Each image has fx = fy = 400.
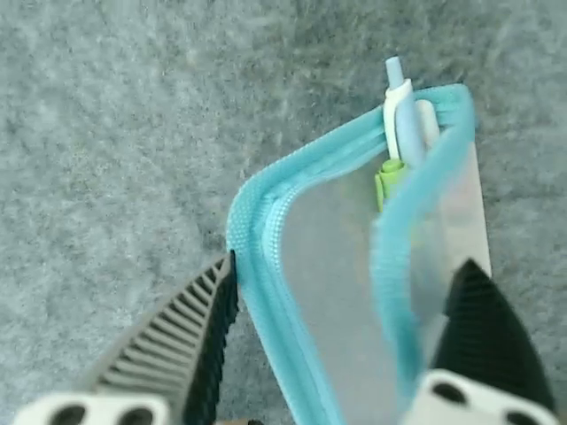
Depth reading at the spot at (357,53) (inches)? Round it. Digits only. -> 7
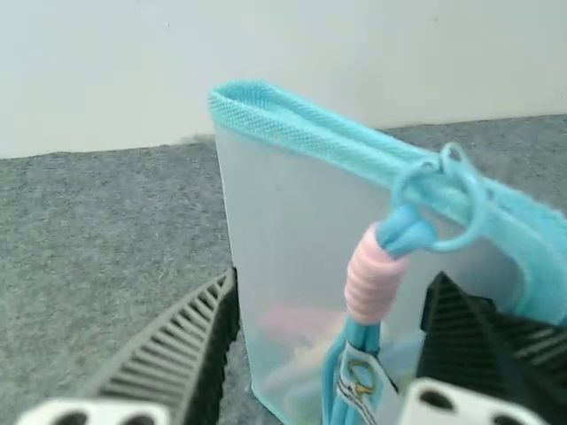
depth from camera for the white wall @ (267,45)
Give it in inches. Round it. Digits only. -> 17
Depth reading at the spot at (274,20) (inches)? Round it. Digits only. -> 16
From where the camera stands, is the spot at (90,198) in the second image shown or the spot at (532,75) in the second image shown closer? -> spot at (90,198) in the second image shown
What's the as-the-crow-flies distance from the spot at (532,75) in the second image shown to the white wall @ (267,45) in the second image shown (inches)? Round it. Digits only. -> 13
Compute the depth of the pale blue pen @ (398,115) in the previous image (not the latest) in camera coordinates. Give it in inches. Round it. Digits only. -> 6
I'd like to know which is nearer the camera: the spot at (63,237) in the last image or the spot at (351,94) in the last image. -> spot at (63,237) in the last image
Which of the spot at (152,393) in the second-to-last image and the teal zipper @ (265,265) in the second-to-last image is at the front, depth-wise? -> spot at (152,393) in the second-to-last image
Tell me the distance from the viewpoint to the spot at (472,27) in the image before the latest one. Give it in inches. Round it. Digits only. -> 6
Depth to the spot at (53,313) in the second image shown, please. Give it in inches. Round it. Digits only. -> 11
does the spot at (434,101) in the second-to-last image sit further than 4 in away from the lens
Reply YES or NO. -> YES
